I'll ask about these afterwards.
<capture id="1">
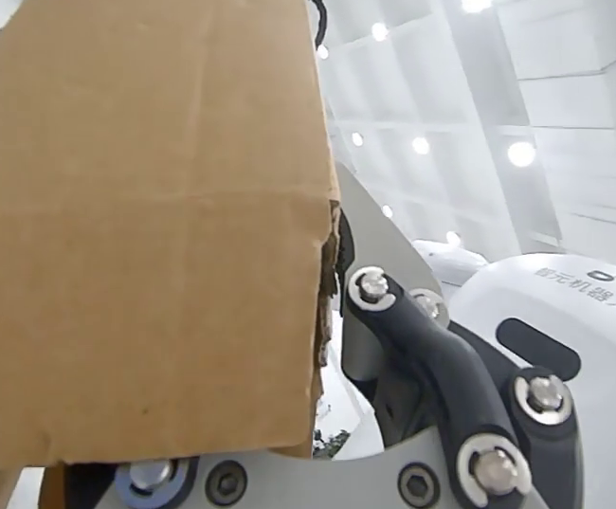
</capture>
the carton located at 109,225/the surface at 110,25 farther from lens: The surface at 110,25.
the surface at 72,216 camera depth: 7 centimetres.
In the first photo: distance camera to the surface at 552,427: 8 centimetres.
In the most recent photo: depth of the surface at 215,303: 7 centimetres.
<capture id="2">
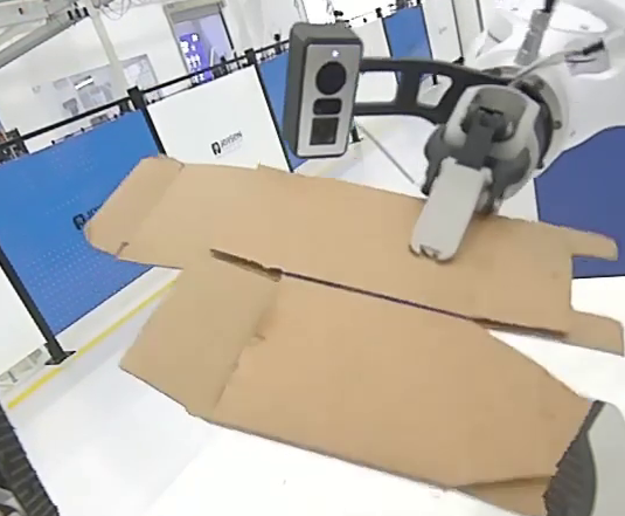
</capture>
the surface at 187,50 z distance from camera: 689 centimetres.
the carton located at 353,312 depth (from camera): 22 centimetres.
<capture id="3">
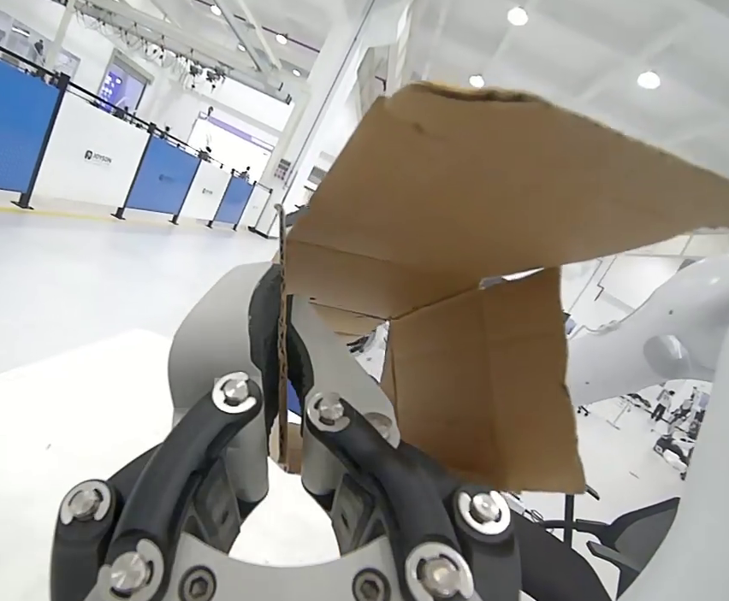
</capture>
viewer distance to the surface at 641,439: 683 centimetres.
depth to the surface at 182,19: 626 centimetres.
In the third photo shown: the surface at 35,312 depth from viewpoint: 183 centimetres.
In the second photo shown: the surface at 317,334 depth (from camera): 21 centimetres.
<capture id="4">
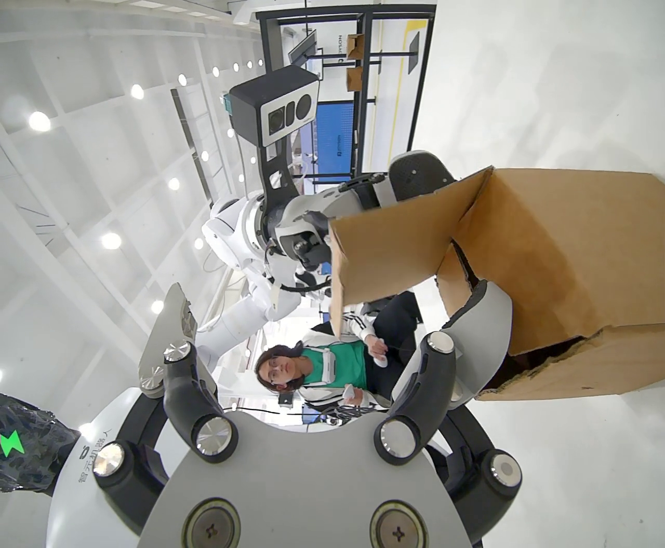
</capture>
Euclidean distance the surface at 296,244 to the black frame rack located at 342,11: 112 centimetres.
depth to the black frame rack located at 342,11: 82 centimetres.
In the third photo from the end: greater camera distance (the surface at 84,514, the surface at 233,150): The surface at 233,150.
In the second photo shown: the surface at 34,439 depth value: 235 centimetres.
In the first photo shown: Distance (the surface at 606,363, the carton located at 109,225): 32 centimetres.
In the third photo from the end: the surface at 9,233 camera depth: 301 centimetres.
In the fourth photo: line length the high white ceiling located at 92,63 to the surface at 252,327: 421 centimetres.
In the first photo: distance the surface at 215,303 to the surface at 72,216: 3 centimetres.
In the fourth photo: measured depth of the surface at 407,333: 118 centimetres.
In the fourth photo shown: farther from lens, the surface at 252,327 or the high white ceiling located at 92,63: The high white ceiling located at 92,63.
